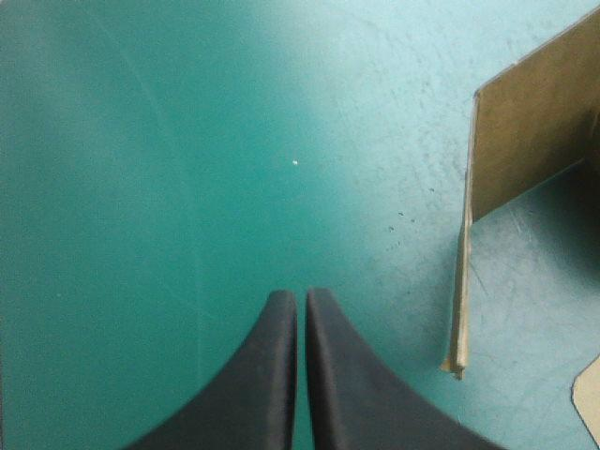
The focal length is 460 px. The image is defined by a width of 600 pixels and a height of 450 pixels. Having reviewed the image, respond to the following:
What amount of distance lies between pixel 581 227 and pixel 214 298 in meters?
0.28

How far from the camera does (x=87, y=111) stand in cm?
47.8

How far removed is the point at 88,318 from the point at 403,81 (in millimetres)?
339

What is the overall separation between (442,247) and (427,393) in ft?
0.33

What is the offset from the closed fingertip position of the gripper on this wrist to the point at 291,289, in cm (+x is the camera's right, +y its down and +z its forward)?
(-0.6, 3.7, 24.5)

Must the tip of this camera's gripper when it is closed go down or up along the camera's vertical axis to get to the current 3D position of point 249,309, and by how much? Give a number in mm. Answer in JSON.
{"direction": "down", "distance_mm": 54}

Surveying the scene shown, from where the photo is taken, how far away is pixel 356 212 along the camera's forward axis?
369mm

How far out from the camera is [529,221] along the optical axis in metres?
0.33

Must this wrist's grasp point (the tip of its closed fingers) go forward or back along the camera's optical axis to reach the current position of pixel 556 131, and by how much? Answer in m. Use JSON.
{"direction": "forward", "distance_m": 0.157}

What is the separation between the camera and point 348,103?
1.313ft

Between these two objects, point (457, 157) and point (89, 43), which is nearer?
point (457, 157)

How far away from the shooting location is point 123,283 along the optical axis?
1.332ft

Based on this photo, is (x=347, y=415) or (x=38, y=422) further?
(x=38, y=422)

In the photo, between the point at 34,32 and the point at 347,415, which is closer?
the point at 347,415

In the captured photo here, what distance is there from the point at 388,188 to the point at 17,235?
1.169ft

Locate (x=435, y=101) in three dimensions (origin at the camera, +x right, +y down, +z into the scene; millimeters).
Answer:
(113, -82, 380)

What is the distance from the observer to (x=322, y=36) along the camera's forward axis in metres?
0.43

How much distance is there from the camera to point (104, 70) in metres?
0.49

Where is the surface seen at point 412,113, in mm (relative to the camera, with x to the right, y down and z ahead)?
(96, -72, 382)

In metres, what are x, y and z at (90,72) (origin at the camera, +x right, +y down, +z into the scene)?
(-0.217, -0.136, 0.493)

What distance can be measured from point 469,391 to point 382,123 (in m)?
0.21

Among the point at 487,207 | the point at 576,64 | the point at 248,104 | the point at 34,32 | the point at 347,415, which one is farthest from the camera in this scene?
the point at 34,32

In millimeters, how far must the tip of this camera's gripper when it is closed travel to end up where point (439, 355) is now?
237

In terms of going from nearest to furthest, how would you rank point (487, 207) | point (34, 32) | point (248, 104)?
point (487, 207), point (248, 104), point (34, 32)

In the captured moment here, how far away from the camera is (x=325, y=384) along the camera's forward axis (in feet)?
0.25

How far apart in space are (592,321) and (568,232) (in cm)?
6.0

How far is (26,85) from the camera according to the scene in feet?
1.68
